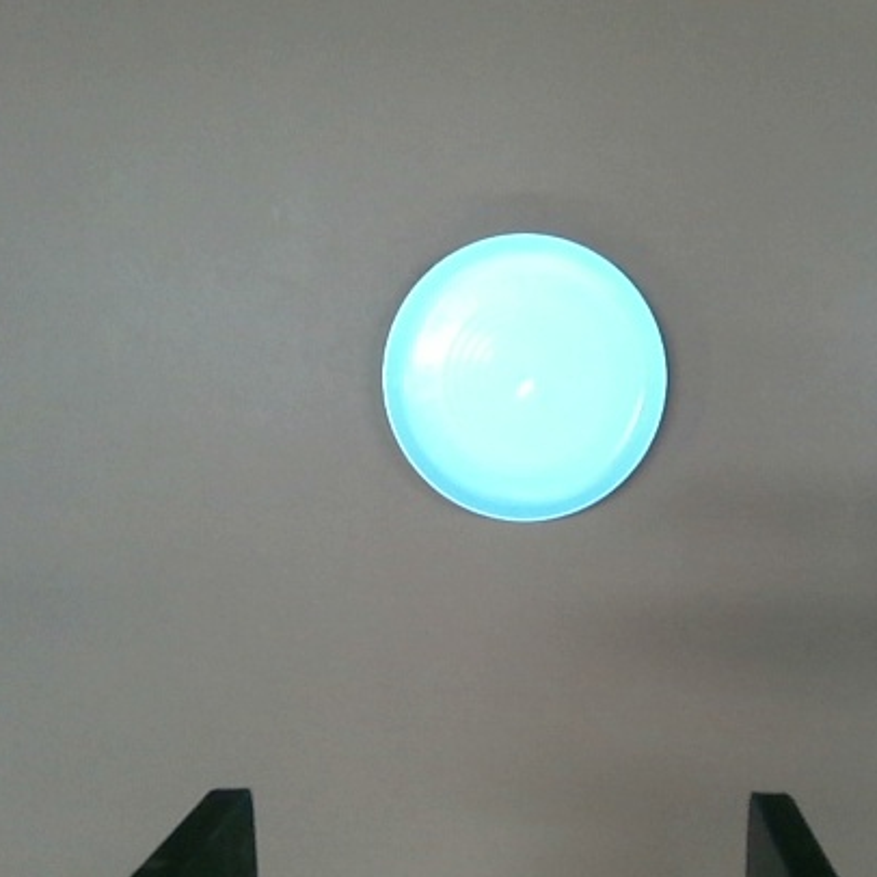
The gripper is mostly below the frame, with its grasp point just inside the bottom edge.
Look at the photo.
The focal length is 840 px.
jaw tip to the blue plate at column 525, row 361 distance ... 43.0 cm
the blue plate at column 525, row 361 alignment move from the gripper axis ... 0.9 cm left, then 13.5 cm up
